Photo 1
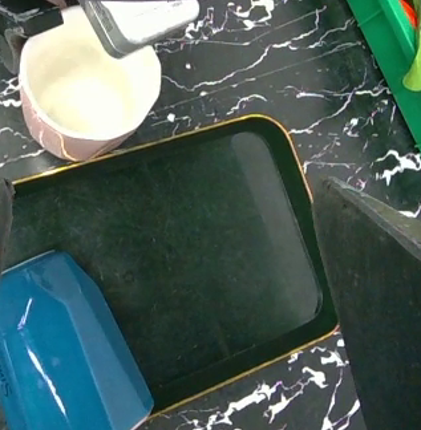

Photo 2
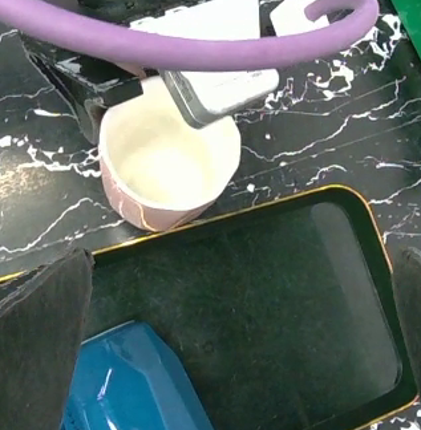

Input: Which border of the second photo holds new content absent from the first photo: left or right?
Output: Left
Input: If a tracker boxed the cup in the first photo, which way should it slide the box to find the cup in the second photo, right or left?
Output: Right
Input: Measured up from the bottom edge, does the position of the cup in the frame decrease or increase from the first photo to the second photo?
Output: Decrease
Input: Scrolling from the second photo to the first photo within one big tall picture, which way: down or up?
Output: Down
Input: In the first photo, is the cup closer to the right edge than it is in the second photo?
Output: No
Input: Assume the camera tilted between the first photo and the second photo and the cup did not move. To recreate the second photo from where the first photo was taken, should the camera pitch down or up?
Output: Up
